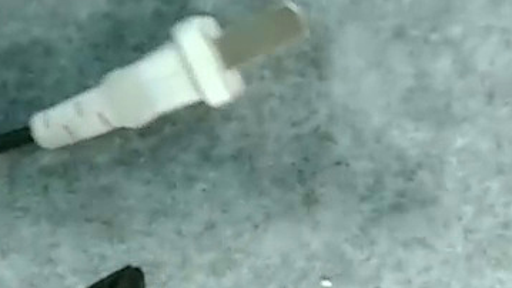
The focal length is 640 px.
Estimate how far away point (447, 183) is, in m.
0.132
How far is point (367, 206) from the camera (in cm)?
13.3
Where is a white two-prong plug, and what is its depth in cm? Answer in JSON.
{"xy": [194, 67], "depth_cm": 10.2}
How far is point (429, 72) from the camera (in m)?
0.124
